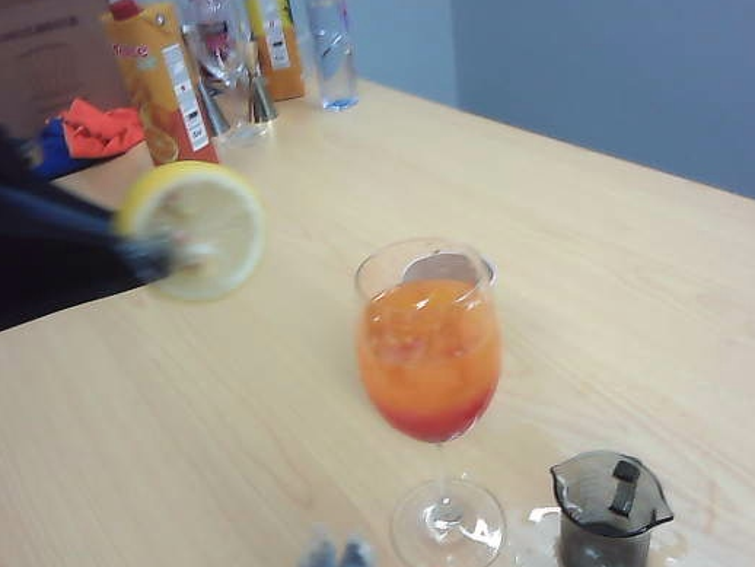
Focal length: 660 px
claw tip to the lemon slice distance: 18.1cm
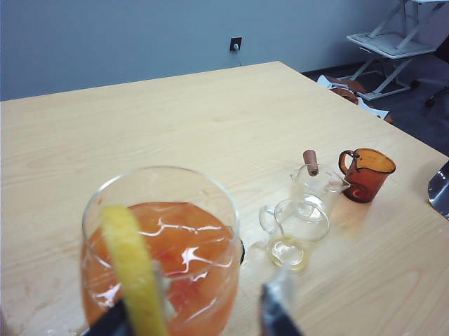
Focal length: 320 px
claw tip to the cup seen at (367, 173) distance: 39.7cm
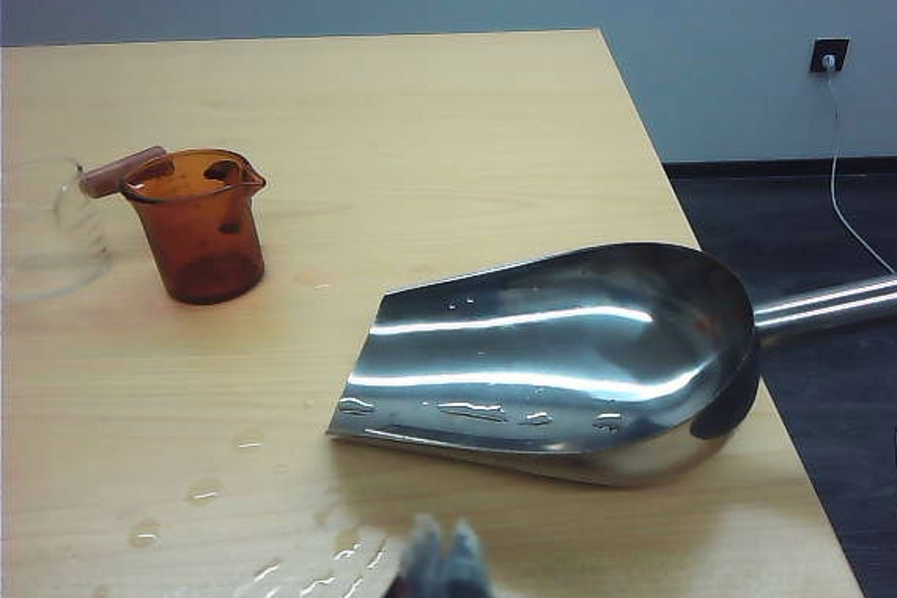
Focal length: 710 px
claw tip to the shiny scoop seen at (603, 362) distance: 19.9cm
